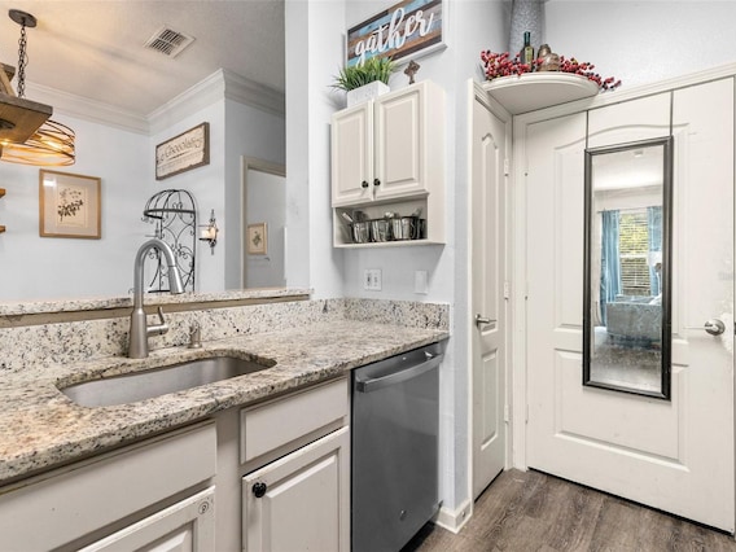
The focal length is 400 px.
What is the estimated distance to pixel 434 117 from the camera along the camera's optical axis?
1.79 metres

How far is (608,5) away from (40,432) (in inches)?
113

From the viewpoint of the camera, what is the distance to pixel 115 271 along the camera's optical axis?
3.92m

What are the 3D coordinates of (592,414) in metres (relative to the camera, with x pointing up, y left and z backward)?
(-0.74, -1.19, -2.21)

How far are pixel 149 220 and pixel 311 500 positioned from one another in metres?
3.71

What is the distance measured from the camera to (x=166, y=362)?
1.35 m

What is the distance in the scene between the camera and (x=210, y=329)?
5.34ft

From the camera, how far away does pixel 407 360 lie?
1.65 m

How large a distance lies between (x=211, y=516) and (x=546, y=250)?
2083 mm

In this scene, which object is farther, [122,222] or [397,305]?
[122,222]

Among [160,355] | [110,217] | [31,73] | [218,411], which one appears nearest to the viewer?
[218,411]

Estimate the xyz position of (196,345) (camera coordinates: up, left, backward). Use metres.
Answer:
(-0.26, 0.66, -1.51)

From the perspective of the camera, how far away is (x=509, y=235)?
239 centimetres

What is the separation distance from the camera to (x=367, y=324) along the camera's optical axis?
2.07 metres

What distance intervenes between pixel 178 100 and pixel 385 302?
3115 mm

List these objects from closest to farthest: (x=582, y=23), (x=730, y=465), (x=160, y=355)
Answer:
(x=160, y=355) → (x=730, y=465) → (x=582, y=23)

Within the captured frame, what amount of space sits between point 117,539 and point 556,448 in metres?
2.23

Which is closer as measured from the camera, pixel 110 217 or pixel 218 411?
pixel 218 411

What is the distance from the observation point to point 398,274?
6.77 ft

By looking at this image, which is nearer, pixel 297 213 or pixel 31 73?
pixel 297 213

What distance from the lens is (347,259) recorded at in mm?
2269

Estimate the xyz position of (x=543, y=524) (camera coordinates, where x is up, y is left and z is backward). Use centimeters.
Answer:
(-116, -82, -193)

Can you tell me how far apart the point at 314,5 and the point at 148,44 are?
1.62 meters
